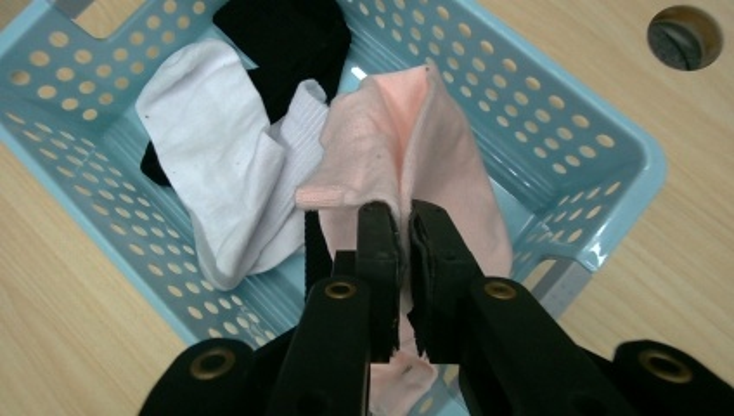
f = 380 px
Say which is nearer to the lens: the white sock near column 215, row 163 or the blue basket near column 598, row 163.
the blue basket
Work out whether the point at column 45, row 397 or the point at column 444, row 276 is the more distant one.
the point at column 45, row 397
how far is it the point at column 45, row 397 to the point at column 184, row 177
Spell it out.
seventeen centimetres
